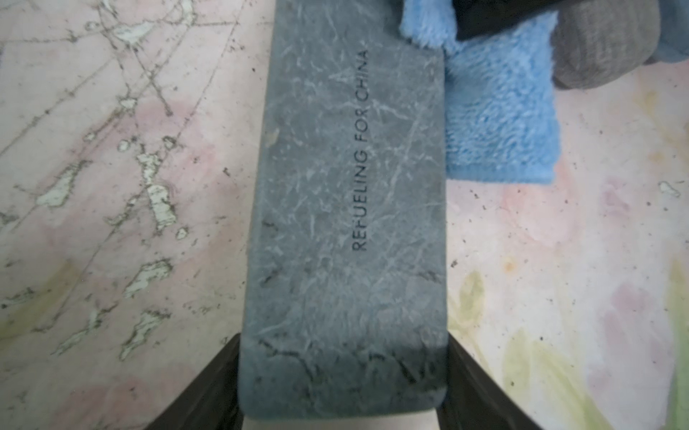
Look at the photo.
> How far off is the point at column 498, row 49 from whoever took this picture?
About 0.084 m from the camera.
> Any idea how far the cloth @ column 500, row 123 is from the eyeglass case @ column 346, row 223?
Approximately 0.065 m.
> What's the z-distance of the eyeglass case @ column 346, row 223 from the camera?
Depth: 0.077 m.
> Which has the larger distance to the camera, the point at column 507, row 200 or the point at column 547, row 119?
It would be the point at column 507, row 200.
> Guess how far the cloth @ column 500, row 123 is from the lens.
Around 0.086 m.
